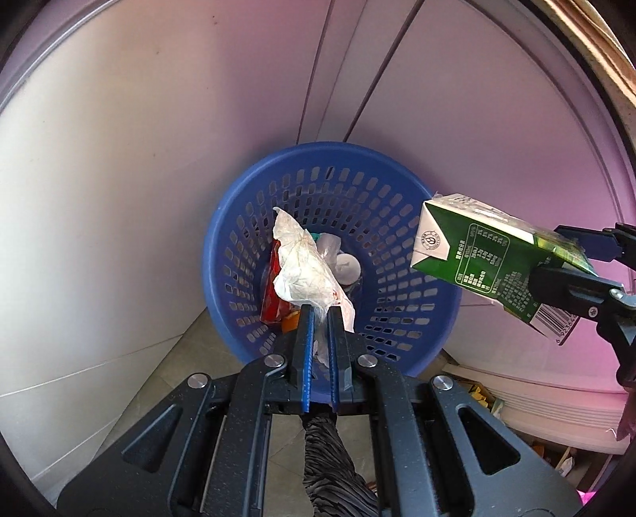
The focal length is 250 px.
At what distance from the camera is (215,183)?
22.4cm

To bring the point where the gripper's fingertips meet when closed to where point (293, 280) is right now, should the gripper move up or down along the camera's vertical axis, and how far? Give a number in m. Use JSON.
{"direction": "up", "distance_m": 0.021}

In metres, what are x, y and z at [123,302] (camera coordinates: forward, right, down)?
(0.198, -0.211, 0.054)

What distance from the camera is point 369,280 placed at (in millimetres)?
379

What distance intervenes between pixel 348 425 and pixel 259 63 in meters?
0.925

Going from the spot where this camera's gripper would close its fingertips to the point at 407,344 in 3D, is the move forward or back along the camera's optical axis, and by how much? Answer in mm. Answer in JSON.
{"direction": "forward", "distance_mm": 112}

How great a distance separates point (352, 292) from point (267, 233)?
0.155 meters

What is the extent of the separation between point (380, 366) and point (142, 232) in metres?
0.202

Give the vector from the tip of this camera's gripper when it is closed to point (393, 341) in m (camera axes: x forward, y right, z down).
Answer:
(0.135, 0.087, 0.070)

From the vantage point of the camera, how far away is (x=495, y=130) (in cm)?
16.2

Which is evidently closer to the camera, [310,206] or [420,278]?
[420,278]

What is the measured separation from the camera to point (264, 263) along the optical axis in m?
0.362

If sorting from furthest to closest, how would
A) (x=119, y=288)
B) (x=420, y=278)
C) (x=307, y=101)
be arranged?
(x=420, y=278)
(x=307, y=101)
(x=119, y=288)

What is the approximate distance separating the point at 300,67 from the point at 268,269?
0.912 feet

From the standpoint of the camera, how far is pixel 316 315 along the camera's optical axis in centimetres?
12.0

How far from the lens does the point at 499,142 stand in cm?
16.7

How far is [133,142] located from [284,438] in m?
0.863

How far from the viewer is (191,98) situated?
116 mm

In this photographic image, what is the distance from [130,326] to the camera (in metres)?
0.239

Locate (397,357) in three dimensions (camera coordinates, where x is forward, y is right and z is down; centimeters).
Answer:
(23.5, 8.3, 11.2)

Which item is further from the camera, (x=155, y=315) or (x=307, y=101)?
(x=155, y=315)

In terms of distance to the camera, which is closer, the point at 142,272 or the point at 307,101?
the point at 142,272

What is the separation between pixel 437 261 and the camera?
122mm

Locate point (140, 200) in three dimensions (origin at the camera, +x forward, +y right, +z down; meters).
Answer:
(0.142, -0.131, -0.038)

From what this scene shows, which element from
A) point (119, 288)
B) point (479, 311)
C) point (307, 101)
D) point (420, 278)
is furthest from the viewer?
point (479, 311)

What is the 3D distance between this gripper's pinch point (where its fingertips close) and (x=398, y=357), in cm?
15.3

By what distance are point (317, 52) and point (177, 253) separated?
0.259 m
